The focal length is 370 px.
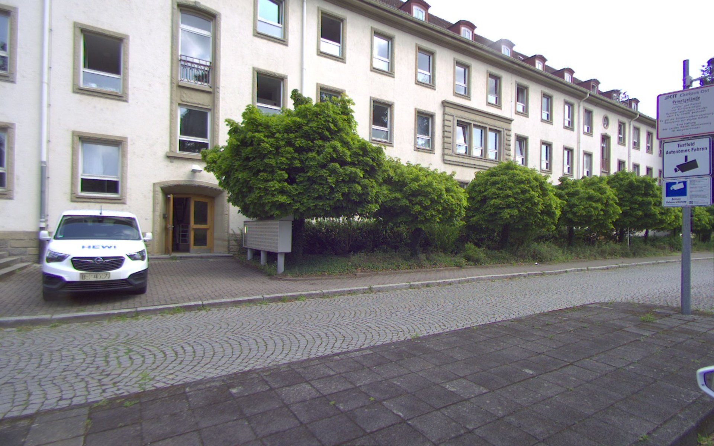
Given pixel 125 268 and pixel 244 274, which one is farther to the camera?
pixel 244 274

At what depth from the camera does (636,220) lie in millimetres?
21989

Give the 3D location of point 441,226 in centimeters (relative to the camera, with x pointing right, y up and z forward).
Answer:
(378, -2, 1693)

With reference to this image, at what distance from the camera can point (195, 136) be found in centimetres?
1445

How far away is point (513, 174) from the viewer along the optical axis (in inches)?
636

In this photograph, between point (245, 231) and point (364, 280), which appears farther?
point (245, 231)

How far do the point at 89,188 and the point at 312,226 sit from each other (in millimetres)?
7989

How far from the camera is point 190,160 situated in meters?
14.0

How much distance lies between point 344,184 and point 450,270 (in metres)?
5.29

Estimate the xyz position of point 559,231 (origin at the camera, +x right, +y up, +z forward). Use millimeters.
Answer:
(13569, -379, 24893)

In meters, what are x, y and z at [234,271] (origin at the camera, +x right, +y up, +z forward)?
(-3.81, -1.34, 11.13)

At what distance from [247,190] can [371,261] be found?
188 inches

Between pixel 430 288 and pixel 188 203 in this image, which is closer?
pixel 430 288

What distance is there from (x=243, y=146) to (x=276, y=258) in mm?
3309

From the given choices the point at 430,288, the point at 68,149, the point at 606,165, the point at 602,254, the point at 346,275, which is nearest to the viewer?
the point at 430,288

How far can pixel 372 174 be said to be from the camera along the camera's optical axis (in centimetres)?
1127

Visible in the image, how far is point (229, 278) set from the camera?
9.86 m

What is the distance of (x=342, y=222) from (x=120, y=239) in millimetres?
8662

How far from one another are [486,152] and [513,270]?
487 inches

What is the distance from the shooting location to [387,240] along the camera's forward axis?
17302 millimetres

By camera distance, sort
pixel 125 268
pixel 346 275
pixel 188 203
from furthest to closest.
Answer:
pixel 188 203, pixel 346 275, pixel 125 268

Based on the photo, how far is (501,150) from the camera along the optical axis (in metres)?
24.0

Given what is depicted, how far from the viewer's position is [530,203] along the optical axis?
15801 mm
